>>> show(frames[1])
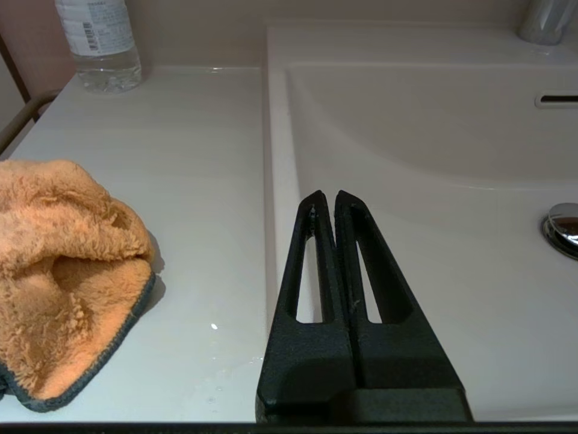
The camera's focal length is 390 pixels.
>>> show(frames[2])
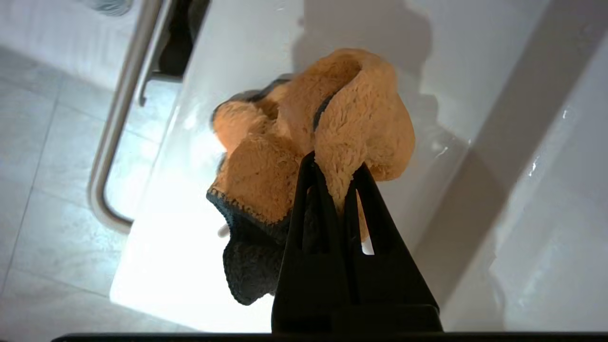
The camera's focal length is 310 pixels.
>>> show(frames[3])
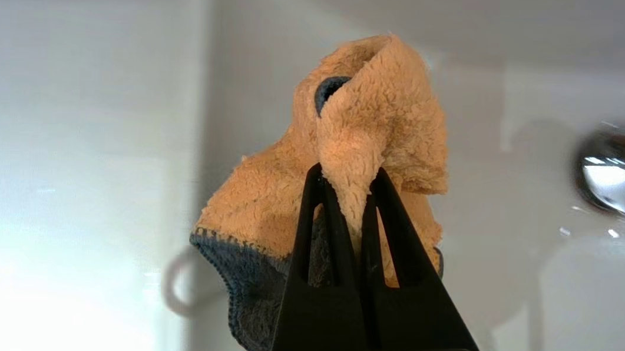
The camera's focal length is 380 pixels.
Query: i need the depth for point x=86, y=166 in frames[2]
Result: 892 mm
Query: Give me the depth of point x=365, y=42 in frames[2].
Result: 234 mm
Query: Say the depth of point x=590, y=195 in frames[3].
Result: 294 mm
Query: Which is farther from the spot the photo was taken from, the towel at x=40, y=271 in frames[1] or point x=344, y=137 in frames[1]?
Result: point x=344, y=137 in frames[1]
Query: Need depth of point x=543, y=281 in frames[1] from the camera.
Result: 326 mm
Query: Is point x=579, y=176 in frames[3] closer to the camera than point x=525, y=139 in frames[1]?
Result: yes
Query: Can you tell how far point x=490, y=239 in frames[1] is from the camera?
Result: 362 mm
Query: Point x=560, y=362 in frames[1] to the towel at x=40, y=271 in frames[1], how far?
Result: 337 mm
